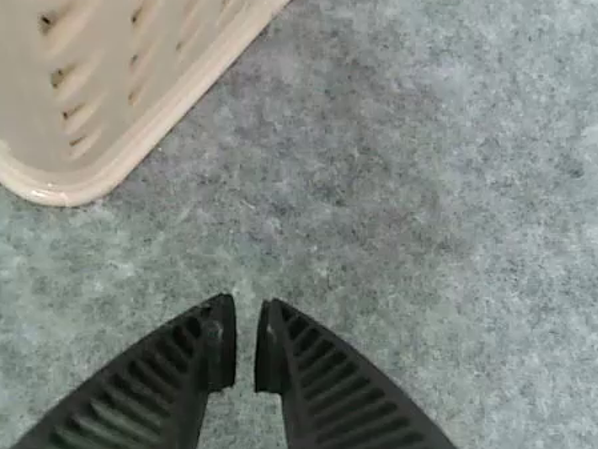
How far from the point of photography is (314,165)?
0.168m

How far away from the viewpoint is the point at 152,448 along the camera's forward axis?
8.8 centimetres

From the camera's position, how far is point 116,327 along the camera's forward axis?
0.144 m

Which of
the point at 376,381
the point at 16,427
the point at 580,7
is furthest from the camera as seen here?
the point at 580,7

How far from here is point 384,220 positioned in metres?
0.170

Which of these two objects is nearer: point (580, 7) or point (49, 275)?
point (49, 275)

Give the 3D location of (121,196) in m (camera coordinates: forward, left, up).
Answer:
(0.151, 0.045, 0.007)

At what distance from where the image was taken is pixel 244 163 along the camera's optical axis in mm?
162

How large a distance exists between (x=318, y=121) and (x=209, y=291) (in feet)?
0.187

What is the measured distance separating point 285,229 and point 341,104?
0.041 metres

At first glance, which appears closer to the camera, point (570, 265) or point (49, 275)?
point (49, 275)

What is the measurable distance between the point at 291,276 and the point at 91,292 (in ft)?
0.166

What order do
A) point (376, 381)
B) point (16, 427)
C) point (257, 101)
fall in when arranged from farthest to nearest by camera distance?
point (257, 101) > point (16, 427) > point (376, 381)

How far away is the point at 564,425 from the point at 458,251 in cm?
5.5

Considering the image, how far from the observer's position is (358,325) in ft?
0.530

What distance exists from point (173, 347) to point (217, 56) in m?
0.084

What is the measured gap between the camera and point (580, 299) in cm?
18.2

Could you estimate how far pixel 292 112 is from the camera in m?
0.169

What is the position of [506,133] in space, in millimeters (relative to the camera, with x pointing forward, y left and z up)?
(188, -63, 28)

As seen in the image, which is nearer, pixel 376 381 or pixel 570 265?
pixel 376 381

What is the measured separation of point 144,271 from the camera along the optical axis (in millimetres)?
149

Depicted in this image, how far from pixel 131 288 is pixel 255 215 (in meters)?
0.037

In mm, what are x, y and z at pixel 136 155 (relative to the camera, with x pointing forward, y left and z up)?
(151, 41, 18)
